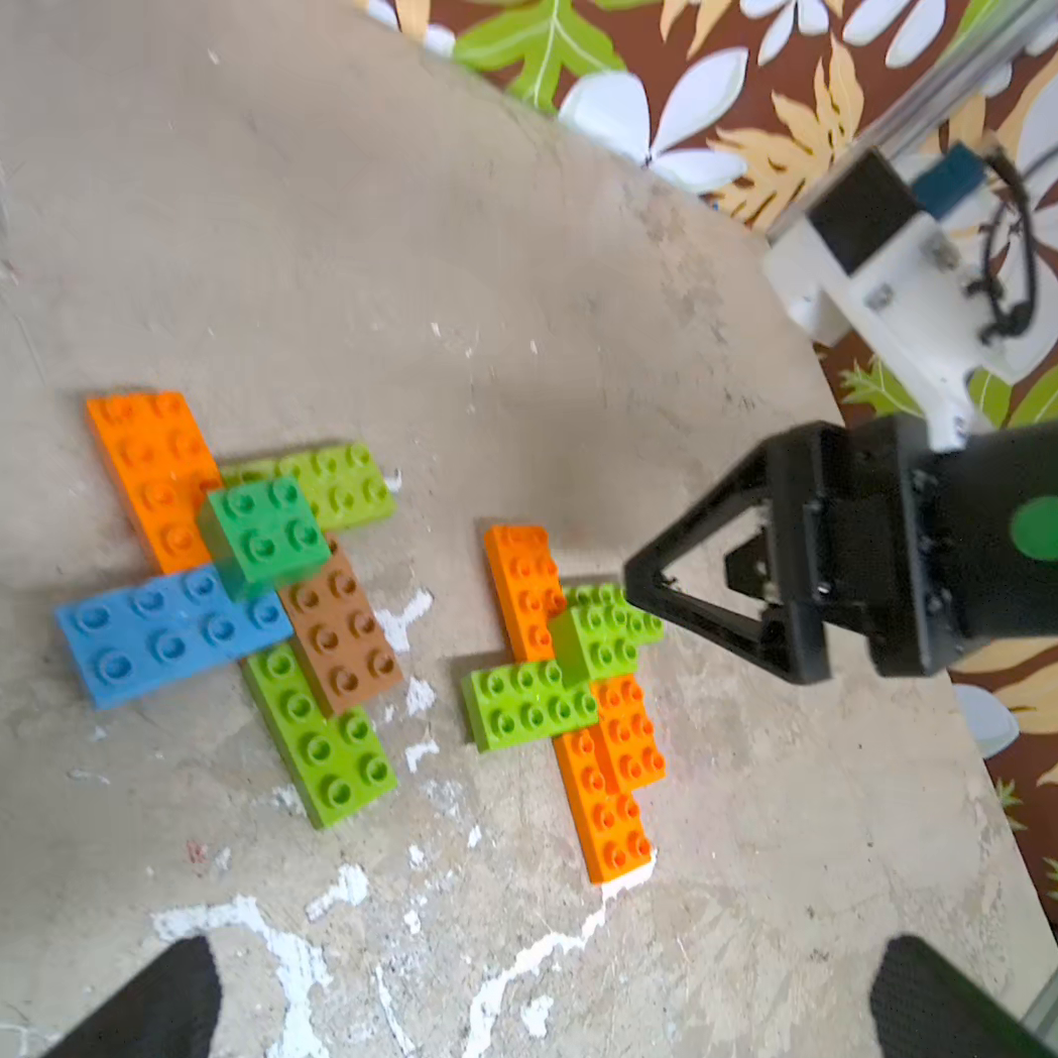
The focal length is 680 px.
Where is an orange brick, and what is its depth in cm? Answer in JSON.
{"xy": [142, 426], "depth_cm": 23.9}
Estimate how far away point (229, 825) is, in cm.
22.8
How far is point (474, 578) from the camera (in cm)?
32.9
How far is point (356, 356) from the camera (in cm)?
33.4
